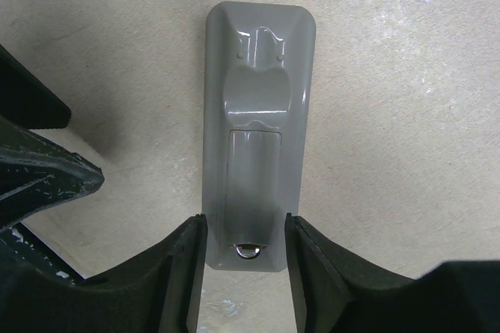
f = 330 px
(1) What's the grasp width for the remote control in inches?
Solution: 1.9 inches
(2) Estimate the physical length of the remote control from the picture. Give it in inches.
Solution: 5.0 inches
